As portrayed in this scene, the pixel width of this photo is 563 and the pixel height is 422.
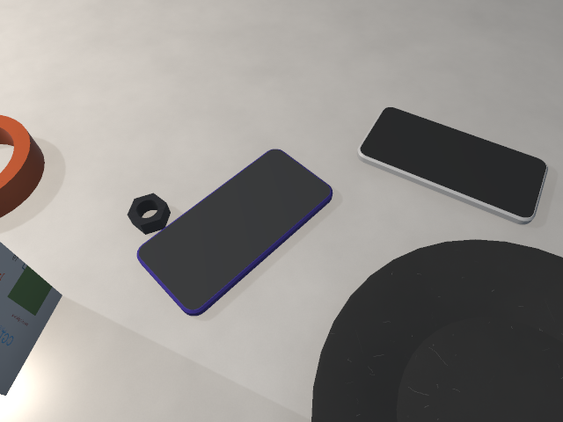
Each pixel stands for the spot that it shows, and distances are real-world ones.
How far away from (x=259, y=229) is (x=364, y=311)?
96mm

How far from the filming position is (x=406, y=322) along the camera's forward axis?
26.3cm

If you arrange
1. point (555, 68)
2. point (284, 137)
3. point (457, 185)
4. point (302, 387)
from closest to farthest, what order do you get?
point (302, 387) < point (457, 185) < point (284, 137) < point (555, 68)

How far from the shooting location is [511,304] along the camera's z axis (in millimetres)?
270

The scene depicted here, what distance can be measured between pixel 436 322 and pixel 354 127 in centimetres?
18.4

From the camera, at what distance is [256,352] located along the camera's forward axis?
0.862ft

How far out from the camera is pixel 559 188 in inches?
13.03

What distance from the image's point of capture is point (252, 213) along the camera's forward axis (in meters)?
0.312

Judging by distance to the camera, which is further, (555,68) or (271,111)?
(555,68)

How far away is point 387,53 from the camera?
16.95 inches

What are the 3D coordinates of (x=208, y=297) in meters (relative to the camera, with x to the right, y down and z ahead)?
(-0.048, 0.057, 0.275)

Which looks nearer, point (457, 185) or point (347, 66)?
point (457, 185)

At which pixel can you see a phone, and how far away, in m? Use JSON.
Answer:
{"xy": [233, 230], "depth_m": 0.304}

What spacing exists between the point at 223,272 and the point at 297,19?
1.048ft

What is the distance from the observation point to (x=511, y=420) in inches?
9.29

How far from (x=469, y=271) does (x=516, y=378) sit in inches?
2.69

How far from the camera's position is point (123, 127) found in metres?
0.376

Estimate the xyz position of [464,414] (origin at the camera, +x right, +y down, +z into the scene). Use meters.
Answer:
(0.104, 0.117, 0.238)
